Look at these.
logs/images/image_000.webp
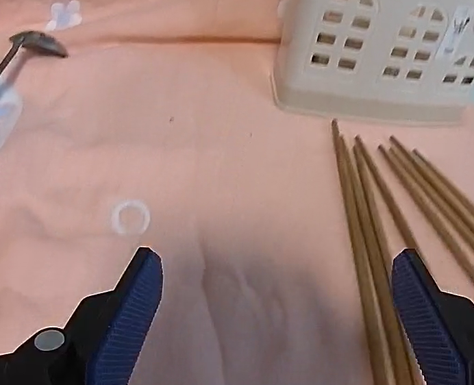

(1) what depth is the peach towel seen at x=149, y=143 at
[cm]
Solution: Close to 30.8 cm.
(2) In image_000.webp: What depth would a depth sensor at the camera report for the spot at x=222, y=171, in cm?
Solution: 29.9 cm from the camera.
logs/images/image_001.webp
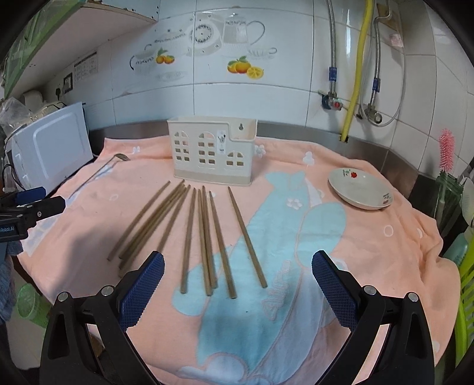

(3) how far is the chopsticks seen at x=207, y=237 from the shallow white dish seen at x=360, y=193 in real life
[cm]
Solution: Somewhere around 38.6 cm.
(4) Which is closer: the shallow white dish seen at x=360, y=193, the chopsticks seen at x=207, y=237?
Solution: I'd say the chopsticks.
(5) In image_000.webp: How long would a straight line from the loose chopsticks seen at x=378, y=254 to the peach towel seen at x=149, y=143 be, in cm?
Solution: I get 18.1 cm.
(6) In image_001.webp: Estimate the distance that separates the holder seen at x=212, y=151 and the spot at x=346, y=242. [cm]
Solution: roughly 31.7 cm
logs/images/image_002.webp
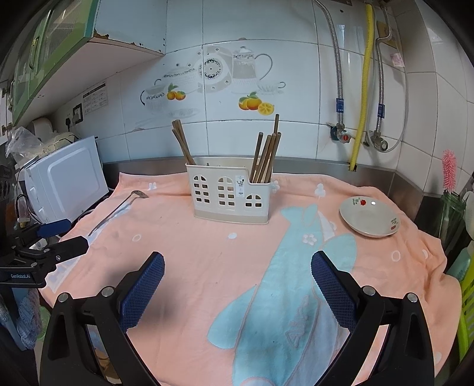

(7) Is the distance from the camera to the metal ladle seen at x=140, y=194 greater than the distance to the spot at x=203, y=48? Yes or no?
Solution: Yes
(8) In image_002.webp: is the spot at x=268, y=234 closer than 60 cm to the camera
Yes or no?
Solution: Yes
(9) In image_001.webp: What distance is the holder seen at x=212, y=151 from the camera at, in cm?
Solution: It's 37.3 cm away.
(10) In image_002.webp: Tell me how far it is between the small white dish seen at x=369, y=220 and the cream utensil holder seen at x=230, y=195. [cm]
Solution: About 38.0 cm apart.
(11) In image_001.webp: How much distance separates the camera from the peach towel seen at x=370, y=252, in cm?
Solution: 24.8 cm, roughly.
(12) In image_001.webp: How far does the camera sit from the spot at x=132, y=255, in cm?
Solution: 24.1 cm or so.
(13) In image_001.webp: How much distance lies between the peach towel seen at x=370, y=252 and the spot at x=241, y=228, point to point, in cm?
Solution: Estimated: 23.9 cm.
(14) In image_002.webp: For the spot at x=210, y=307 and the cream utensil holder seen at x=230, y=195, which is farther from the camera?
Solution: My answer is the cream utensil holder seen at x=230, y=195.
